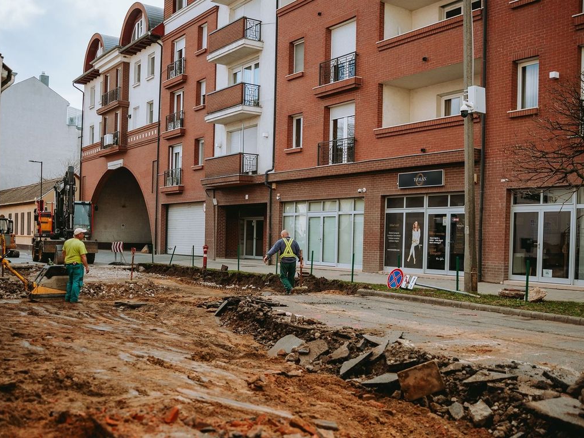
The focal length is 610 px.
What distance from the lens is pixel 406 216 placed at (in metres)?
21.1

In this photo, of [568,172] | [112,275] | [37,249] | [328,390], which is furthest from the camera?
[37,249]

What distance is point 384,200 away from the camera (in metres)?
21.7

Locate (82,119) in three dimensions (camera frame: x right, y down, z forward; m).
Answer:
(-16.28, -7.72, 47.36)

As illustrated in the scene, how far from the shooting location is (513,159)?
678 inches

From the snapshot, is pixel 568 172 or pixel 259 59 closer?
pixel 568 172

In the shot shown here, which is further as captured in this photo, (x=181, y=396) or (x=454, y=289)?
(x=454, y=289)

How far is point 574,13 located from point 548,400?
45.6ft

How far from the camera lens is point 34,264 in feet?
81.5

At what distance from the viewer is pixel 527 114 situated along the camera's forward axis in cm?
1731

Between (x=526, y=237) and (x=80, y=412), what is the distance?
15217 mm

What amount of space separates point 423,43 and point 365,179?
16.8ft

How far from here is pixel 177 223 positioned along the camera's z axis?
35082mm

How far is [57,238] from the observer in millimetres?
27875

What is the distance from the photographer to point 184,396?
5.79m

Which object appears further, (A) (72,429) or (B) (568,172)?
(B) (568,172)

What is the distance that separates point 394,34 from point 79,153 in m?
42.4

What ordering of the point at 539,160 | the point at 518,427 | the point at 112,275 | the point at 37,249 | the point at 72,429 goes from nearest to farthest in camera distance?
the point at 72,429, the point at 518,427, the point at 539,160, the point at 112,275, the point at 37,249

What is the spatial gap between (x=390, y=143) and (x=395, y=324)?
11413 millimetres

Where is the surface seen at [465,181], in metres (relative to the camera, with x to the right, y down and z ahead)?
(4.37, -0.95, 15.24)

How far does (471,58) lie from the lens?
49.9 ft

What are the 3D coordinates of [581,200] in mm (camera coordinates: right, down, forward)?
(7832, -491, 16384)

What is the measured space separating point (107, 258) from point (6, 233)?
5.15 metres
